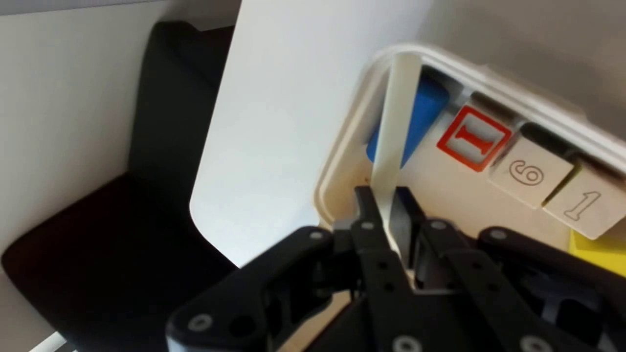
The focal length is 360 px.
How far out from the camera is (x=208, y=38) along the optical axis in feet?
2.45

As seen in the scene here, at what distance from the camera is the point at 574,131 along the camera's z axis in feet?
0.55

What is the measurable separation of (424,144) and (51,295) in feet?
3.02

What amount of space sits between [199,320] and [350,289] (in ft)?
0.18

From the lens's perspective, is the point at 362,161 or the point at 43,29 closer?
the point at 362,161

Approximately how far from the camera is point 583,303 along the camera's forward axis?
9.7 cm

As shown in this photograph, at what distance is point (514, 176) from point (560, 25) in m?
0.08

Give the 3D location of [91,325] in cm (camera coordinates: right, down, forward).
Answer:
(-51.1, 33.7, 81.8)

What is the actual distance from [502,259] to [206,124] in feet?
2.32

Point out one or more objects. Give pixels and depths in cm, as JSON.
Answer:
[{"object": "spoon", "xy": [394, 127], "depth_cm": 15.5}, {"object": "red-framed block", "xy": [474, 138], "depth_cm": 20.3}, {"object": "blue block", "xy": [425, 110], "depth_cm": 21.6}]

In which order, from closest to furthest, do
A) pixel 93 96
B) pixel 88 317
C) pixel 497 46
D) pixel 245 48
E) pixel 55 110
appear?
pixel 497 46, pixel 245 48, pixel 55 110, pixel 93 96, pixel 88 317

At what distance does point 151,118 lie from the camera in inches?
33.05

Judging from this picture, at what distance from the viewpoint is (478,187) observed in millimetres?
249

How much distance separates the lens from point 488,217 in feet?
0.84

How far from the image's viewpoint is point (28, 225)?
828 millimetres

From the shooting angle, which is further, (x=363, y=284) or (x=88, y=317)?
(x=88, y=317)

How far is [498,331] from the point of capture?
0.07 meters

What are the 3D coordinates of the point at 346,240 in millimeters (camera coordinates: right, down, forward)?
(11, 22, 127)
